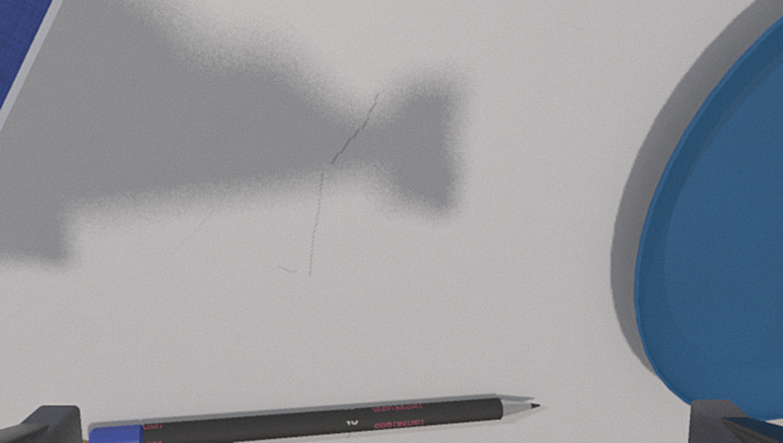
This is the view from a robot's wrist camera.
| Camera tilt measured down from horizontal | 60° |
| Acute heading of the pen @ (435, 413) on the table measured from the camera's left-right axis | 8° |
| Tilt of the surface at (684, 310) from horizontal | 0° |
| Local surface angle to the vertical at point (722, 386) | 66° |
